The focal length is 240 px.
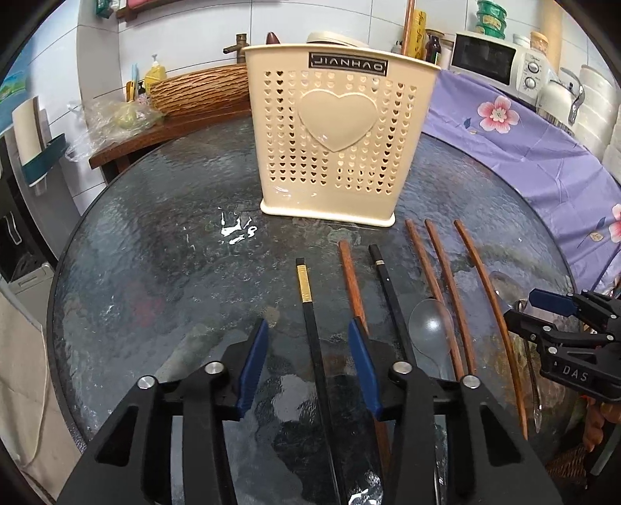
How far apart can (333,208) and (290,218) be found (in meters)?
0.042

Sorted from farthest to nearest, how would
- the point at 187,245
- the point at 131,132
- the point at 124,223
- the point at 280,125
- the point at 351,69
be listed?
the point at 131,132 → the point at 124,223 → the point at 187,245 → the point at 280,125 → the point at 351,69

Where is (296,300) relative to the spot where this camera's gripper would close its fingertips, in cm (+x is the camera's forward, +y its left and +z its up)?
(3.4, 0.9, 0.7)

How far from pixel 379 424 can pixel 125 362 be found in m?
0.171

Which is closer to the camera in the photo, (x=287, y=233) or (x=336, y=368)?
(x=336, y=368)

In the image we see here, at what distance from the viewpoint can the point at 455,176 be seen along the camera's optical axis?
0.334 m

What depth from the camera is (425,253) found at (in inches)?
7.48

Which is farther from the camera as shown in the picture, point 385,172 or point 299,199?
point 299,199

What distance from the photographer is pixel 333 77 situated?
12.5 centimetres

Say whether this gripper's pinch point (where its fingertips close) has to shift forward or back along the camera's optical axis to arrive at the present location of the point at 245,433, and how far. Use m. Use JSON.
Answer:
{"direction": "back", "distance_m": 0.027}

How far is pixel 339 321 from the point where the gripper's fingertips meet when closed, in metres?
0.032

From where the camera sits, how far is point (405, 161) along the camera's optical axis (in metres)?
0.169

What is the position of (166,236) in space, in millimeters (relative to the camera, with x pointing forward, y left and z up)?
(205, 142, 24)

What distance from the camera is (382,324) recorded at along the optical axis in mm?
153

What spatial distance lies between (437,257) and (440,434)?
5.98 inches

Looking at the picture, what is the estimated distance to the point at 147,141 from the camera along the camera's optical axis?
1.609 ft

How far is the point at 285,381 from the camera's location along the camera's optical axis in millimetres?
127

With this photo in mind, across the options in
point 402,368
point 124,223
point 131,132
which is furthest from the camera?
point 131,132

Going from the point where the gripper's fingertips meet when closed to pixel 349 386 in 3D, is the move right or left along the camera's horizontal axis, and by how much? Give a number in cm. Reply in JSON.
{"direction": "right", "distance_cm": 2.3}

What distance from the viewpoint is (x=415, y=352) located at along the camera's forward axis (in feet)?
0.447

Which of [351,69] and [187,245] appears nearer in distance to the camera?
[351,69]

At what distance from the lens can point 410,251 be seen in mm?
202

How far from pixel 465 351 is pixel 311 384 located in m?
0.110

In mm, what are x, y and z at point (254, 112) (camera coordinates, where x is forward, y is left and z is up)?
(152, 42, 113)

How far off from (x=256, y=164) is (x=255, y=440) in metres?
0.316

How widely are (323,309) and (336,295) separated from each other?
0.050 feet

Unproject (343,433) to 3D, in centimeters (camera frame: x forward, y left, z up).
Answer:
(10.6, -1.8, -9.5)
